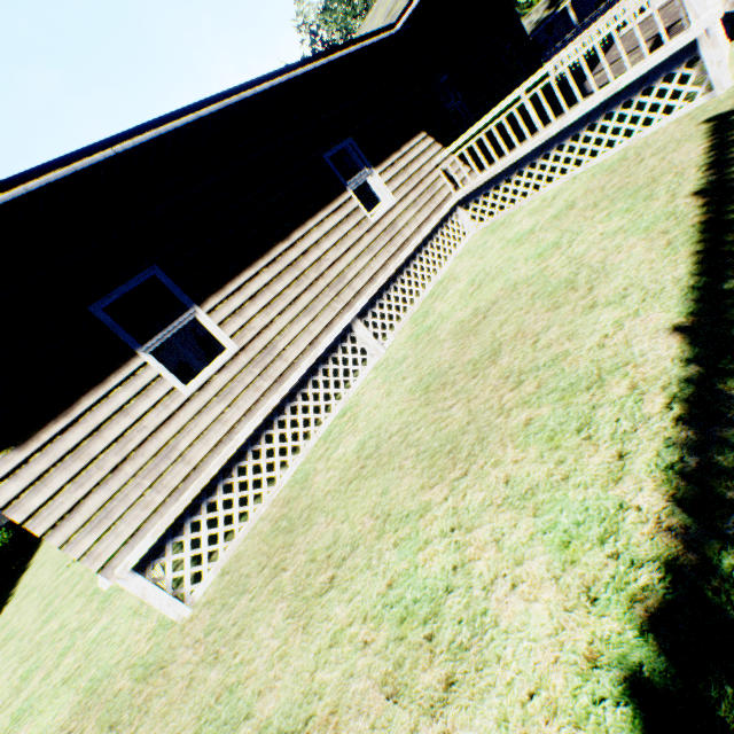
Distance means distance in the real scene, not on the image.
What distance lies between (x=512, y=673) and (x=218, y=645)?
3200mm

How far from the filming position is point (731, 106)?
5.33 metres

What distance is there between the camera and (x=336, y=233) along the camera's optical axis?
7059 mm

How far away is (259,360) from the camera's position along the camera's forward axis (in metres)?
5.75

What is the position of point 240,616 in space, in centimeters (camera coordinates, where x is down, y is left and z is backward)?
(266, 135, -391)

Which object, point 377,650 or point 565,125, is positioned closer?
point 377,650

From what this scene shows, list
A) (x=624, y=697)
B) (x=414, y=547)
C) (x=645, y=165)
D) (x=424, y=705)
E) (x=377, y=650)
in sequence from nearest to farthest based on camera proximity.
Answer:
(x=624, y=697) → (x=424, y=705) → (x=377, y=650) → (x=414, y=547) → (x=645, y=165)

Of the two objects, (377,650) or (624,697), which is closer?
(624,697)

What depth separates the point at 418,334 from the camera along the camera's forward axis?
22.4 ft

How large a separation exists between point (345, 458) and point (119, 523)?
2.82 m

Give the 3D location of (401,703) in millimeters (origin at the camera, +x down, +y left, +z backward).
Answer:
(2019, -210, -2201)

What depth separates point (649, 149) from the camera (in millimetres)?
6125

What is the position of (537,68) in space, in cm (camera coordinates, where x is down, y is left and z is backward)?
(-1147, -654, -1409)

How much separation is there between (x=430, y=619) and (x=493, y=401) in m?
2.09

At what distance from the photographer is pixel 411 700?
2.18 m

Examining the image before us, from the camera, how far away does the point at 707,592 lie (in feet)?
5.56

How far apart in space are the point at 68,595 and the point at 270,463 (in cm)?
752

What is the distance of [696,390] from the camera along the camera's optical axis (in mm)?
2453

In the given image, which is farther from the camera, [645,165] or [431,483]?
[645,165]

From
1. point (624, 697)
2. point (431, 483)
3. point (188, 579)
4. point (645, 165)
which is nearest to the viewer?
point (624, 697)

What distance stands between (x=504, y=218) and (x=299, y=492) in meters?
7.85

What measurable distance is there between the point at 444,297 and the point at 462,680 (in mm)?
6286

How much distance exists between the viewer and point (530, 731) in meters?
1.74
